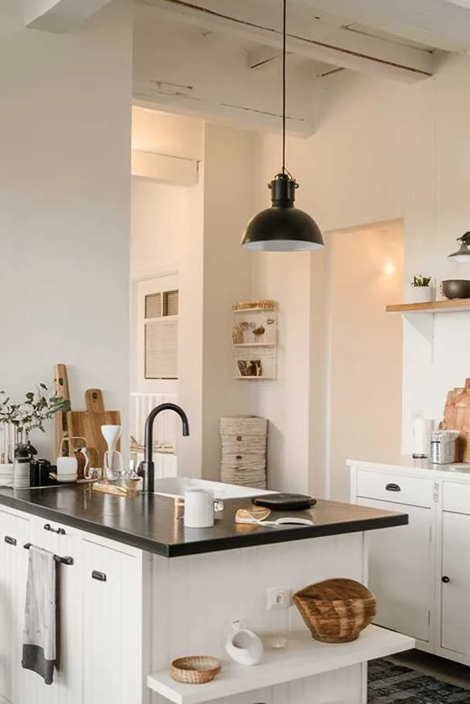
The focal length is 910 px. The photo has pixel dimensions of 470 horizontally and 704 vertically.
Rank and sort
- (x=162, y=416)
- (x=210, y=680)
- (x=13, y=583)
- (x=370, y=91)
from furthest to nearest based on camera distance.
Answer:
(x=162, y=416), (x=370, y=91), (x=13, y=583), (x=210, y=680)

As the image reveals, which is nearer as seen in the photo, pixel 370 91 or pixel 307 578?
pixel 307 578

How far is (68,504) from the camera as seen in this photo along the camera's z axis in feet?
11.5

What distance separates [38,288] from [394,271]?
3044 mm

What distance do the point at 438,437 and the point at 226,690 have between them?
2329 mm

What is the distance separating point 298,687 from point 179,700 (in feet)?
2.15

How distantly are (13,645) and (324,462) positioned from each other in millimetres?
3066

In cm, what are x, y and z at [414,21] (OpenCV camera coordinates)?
(68, -125, 348)

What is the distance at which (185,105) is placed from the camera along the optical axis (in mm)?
5674

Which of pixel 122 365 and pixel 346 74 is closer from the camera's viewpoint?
pixel 122 365

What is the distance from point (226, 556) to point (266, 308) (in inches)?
148

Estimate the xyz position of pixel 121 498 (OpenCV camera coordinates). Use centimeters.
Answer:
(-46, 59, 368)

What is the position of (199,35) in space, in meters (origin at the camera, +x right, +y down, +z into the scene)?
(-0.22, -1.94, 5.69)

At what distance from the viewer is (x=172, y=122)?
6.63m

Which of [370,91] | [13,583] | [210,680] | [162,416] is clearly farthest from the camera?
[162,416]

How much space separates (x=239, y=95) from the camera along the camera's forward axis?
233 inches

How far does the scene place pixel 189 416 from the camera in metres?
6.79

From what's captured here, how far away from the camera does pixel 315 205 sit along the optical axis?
6225 millimetres

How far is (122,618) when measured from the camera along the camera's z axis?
2894mm

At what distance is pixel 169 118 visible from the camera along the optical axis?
6616 millimetres

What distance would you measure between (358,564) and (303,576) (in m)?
0.26

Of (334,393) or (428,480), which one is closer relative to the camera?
(428,480)

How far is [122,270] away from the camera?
4.54 meters
